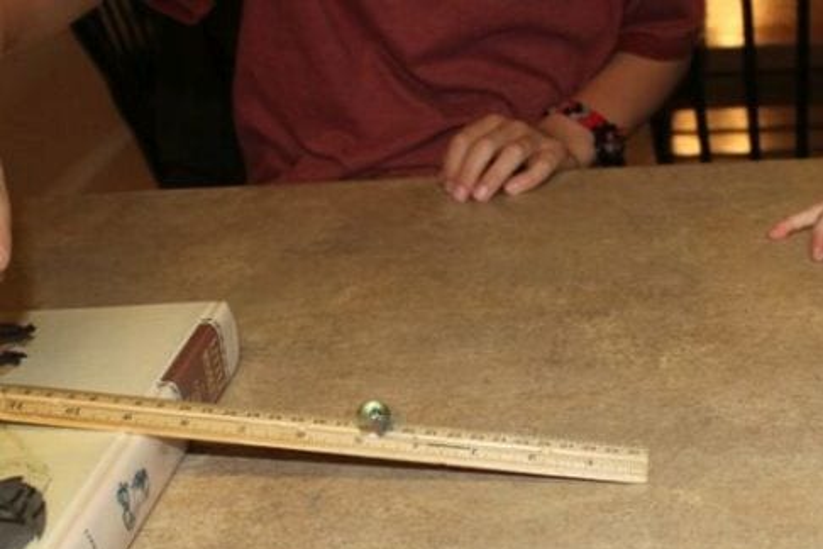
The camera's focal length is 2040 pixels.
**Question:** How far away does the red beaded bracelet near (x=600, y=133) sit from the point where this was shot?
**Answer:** Estimated at 130.4 cm.

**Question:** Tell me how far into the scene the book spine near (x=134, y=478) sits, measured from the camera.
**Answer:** 86.9 cm, roughly.

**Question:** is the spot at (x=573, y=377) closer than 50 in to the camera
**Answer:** Yes.

